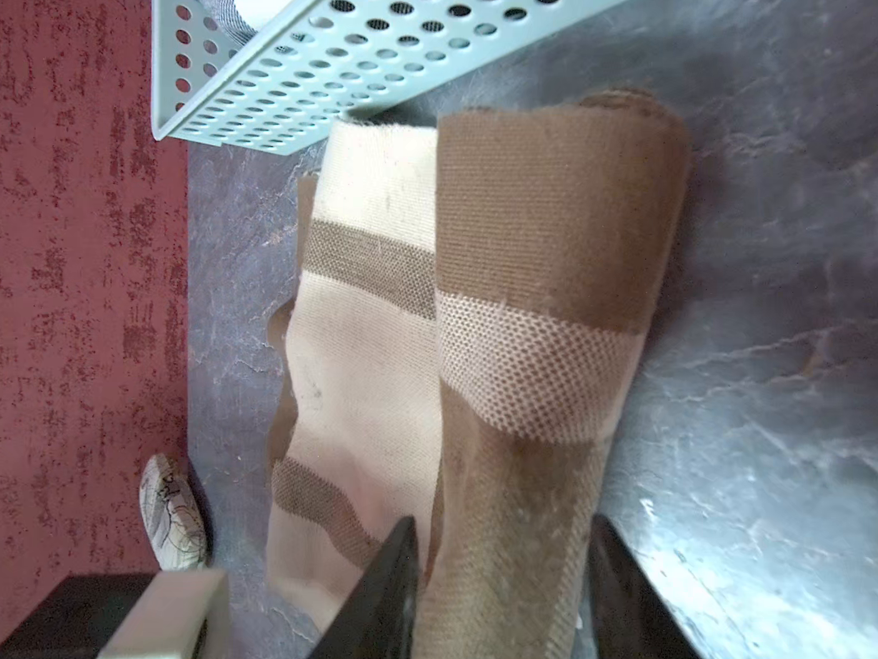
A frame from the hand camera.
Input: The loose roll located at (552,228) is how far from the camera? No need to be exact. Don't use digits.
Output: eleven centimetres
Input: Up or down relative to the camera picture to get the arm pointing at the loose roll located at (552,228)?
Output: up
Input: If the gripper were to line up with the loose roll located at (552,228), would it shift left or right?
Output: right
